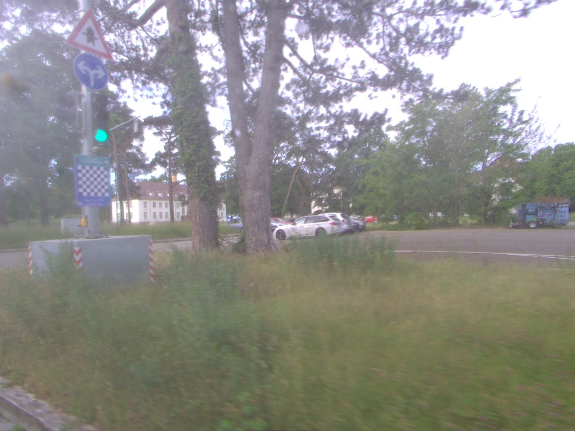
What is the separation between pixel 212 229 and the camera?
29.4ft

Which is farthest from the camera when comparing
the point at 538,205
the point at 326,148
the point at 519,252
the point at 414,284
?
the point at 538,205

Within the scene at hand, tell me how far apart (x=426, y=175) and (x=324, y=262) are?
21.1 meters

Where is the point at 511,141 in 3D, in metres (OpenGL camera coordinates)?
(14.86, 4.72, -24.02)

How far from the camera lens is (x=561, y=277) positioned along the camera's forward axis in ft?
17.1

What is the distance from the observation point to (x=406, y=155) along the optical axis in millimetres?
25304

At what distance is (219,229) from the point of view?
9.23 metres

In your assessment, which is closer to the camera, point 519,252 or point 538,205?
point 519,252

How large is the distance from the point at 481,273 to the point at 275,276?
3.74 metres

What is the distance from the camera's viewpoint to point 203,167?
8612 mm

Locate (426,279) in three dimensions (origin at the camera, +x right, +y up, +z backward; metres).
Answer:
(2.28, -1.02, -5.89)

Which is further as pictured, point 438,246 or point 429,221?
point 429,221

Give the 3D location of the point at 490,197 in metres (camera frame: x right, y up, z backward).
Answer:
(14.60, 1.23, -25.94)

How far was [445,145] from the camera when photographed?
26074 mm

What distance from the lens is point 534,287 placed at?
4858 mm

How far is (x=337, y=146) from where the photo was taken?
49.0ft

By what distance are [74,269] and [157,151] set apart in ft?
122

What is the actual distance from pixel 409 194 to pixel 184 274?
22.9m

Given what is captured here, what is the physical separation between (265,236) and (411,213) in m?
19.1

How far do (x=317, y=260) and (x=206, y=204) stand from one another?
331 cm

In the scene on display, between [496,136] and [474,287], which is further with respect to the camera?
[496,136]

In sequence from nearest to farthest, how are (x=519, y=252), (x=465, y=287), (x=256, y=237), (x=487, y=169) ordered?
(x=465, y=287), (x=256, y=237), (x=519, y=252), (x=487, y=169)

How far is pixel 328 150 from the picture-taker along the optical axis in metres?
15.0
